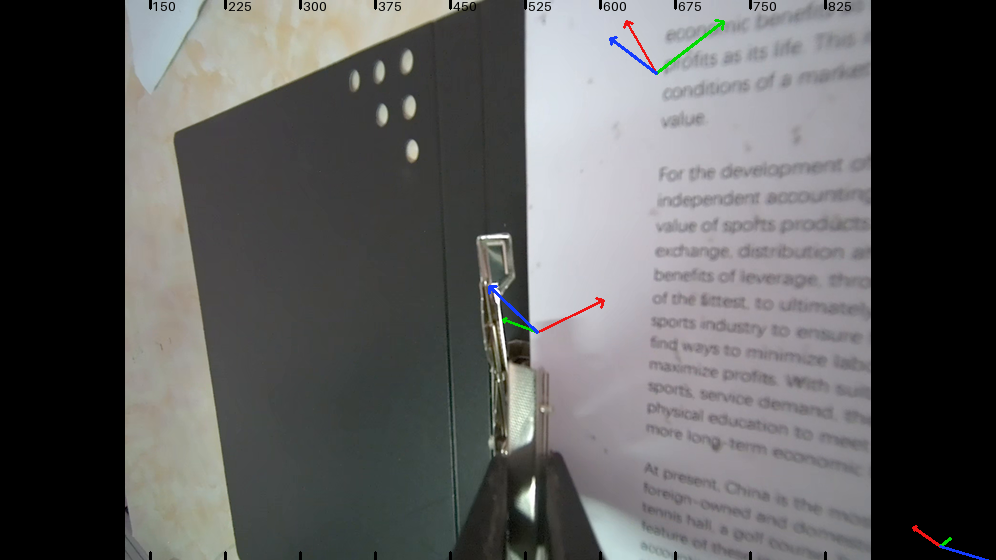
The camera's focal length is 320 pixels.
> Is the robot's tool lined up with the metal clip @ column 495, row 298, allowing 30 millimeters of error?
No
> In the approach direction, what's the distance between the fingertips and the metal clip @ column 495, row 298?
Measured along the approach axis, the fingertips are short of the metal clip @ column 495, row 298 by 24 millimeters.
